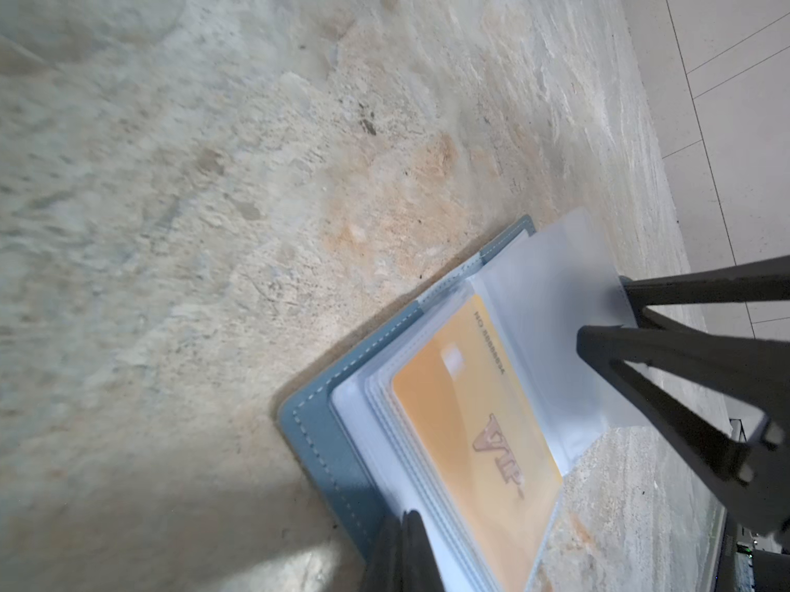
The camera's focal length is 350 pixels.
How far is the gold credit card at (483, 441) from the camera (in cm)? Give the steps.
Physical span ≈ 8.7 cm
Edge pixels: (433, 337), (537, 553)
Span in pixels = √((537 − 433)² + (553 − 337)²) = 240 px
Distance from the camera = focal length × physical span ÷ span in pixels = 350 × 8.7 ÷ 240 = 12.7 cm
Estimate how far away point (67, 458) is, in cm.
6.2
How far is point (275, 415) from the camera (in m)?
0.086
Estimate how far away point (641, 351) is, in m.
0.123
